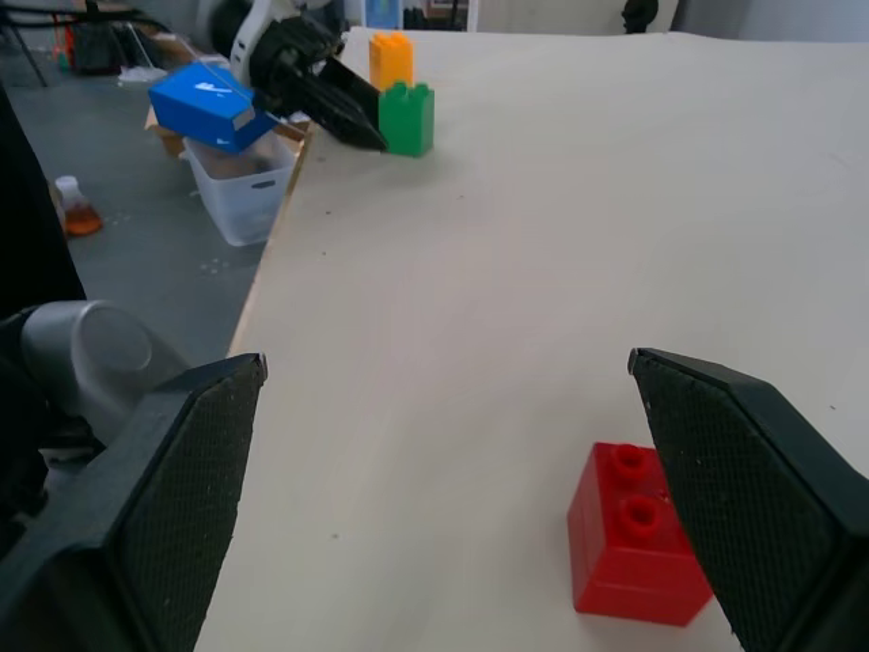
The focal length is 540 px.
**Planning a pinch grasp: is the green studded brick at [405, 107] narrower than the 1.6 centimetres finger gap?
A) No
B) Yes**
A)

